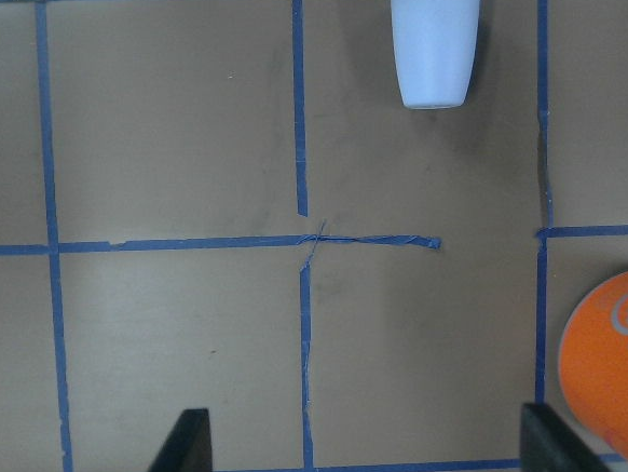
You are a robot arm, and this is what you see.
Operator: I want to know how far the spot at pixel (219, 166) is from the camera. Use cm.
Robot: About 48.9 cm
Operator: Depth estimate for the spot at pixel (248, 84), please. Use cm.
Robot: About 48.3 cm
Operator: Please determine how far apart the spot at pixel (248, 84) and the spot at pixel (35, 364) are. Use cm.
Robot: About 34.9 cm
Operator: Find the depth of the spot at pixel (195, 181). Use cm.
Robot: About 49.1 cm
Operator: Can you estimate how far the spot at pixel (219, 166) is from the spot at pixel (290, 38), in cm?
Robot: About 14.1 cm
Operator: Depth to the spot at pixel (290, 38), please. Use cm.
Robot: About 48.0 cm
